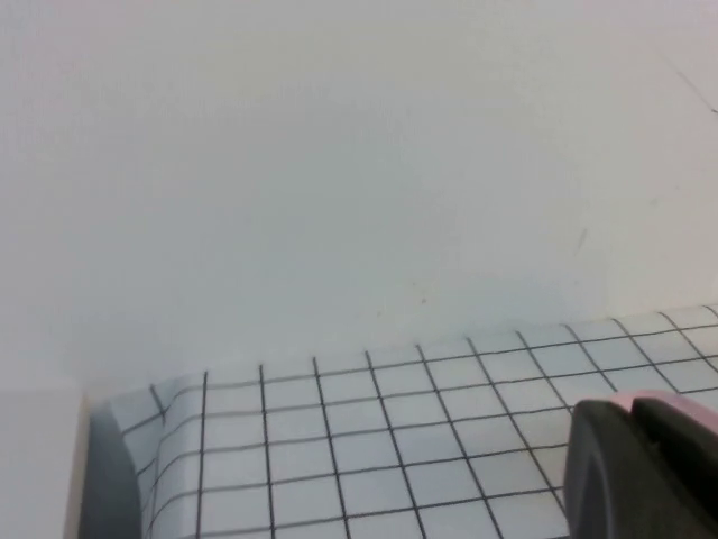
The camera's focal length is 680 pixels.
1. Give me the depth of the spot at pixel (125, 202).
54.2 cm
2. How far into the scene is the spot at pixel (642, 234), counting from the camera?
65.7 cm
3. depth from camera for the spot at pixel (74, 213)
53.9 cm
